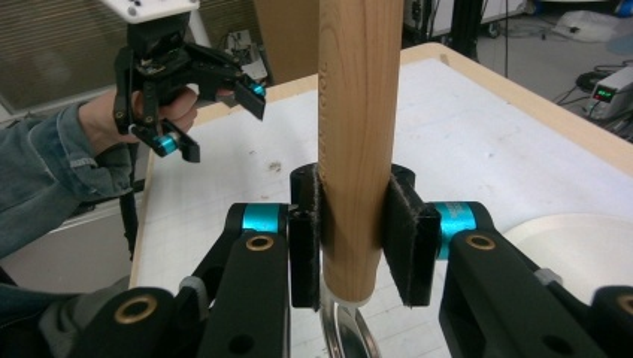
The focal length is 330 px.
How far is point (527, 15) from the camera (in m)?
2.323
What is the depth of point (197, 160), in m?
0.273
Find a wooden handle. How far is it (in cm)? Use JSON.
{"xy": [362, 23], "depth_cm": 7.3}
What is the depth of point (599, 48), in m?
1.834
